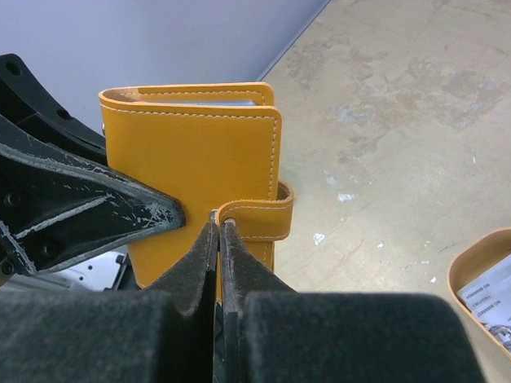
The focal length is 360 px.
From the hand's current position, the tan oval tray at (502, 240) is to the right.
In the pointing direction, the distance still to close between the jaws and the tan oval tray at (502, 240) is 0.101 meters.
